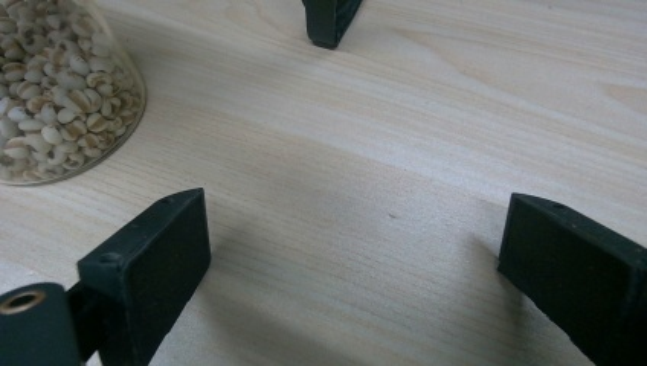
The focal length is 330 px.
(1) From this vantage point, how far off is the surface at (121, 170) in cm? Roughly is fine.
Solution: It's about 11 cm away.
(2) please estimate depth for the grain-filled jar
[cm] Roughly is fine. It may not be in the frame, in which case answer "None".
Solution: Somewhere near 10 cm.
